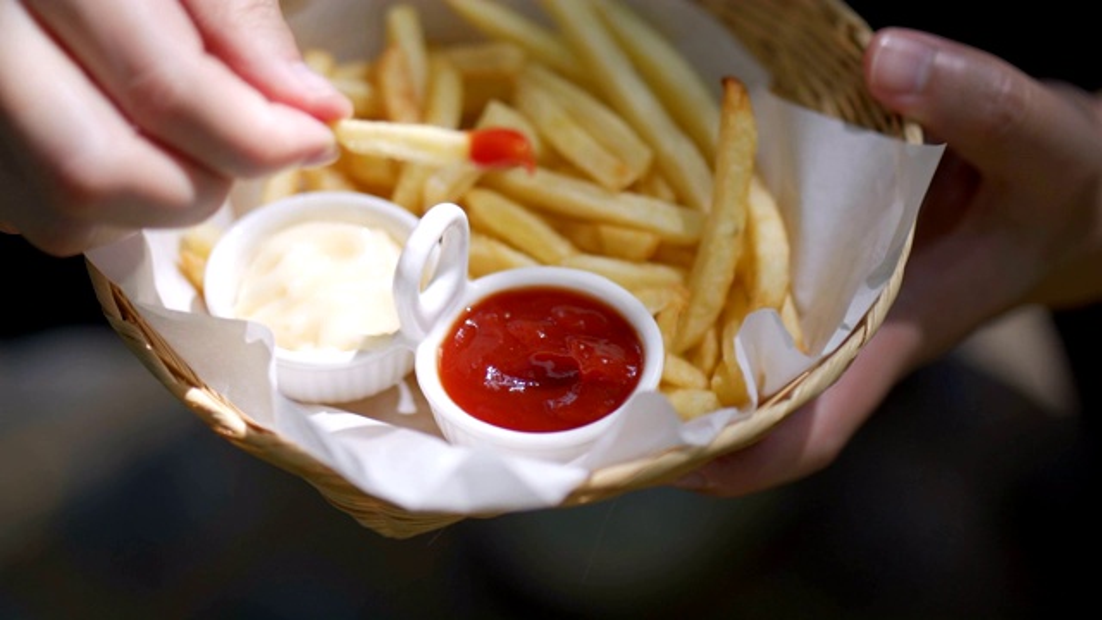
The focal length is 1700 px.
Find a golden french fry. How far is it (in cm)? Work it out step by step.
Position in the image: (722, 219)
Edge pixels: (691, 347), (742, 85)
Size in the image = sqrt((742 - 691)^2 + (347 - 85)^2) = 267 px
True size: about 7.6 cm
Depth = focal length * true size / size in the image = 1700 * 7.6 / 267 = 48.4 cm
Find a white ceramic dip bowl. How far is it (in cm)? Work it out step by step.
Position in the image: (450, 307)
Edge pixels: (402, 262), (622, 414)
Size in the image = sqrt((622 - 402)^2 + (414 - 262)^2) = 267 px
True size: about 7.3 cm
Depth = focal length * true size / size in the image = 1700 * 7.3 / 267 = 46.5 cm
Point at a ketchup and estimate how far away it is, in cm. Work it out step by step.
Position in the image: (541, 359)
Edge pixels: (439, 362), (643, 357)
Size in the image = sqrt((643 - 439)^2 + (362 - 357)^2) = 204 px
True size: about 5.6 cm
Depth = focal length * true size / size in the image = 1700 * 5.6 / 204 = 46.7 cm
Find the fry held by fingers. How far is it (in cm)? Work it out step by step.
Position in the image: (436, 143)
Edge pixels: (336, 135), (534, 155)
Size in the image = sqrt((534 - 336)^2 + (155 - 135)^2) = 199 px
True size: about 5.3 cm
Depth = focal length * true size / size in the image = 1700 * 5.3 / 199 = 45.3 cm
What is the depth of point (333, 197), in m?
0.513
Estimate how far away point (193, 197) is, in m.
0.403
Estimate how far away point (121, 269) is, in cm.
45.3
